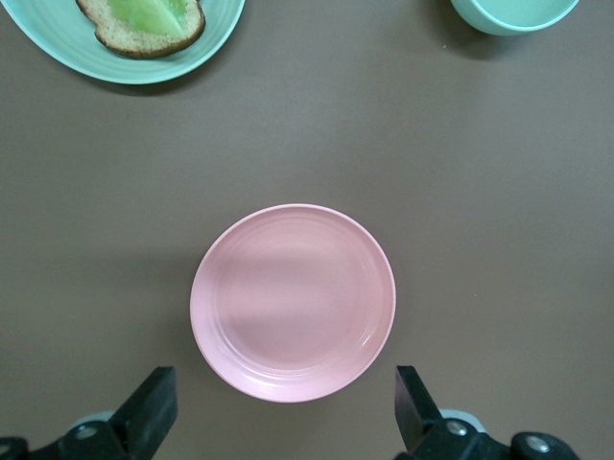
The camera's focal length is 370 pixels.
Compared with the jaws, the blue plate at (56, 24) is off to the left.
The forward offset of the pink plate at (293, 299) from the gripper's fingertips along the gripper's axis is 8 in.
Along the tool axis, the blue plate at (56, 24) sits beyond the tool tip by 6 in.
From the wrist cam's viewpoint, getting the tool on the blue plate at (56, 24) means going up.
